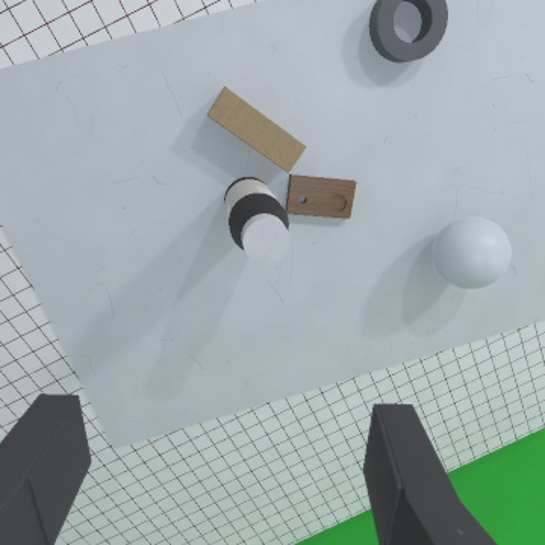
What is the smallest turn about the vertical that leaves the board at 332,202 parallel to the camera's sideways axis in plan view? ~6°.
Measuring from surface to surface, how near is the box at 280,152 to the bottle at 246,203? ~0.8 inches.
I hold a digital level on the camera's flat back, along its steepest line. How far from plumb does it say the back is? ~68°.
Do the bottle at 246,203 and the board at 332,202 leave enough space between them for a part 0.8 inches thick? No.
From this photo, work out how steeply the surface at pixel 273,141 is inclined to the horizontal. ~0°.
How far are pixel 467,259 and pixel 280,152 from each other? ~7.2 inches.
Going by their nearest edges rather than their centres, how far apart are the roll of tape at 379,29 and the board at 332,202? ~4.0 inches.
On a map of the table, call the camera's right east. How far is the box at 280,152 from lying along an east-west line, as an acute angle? ~35°.
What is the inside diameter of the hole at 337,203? ~0.7 inches.
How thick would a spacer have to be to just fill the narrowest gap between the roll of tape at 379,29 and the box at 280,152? ~3.8 inches.
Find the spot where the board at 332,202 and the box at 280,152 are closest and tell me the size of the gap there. ~0.3 inches.
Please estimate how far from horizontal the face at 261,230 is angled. ~1°.
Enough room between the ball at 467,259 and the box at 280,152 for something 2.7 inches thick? Yes.
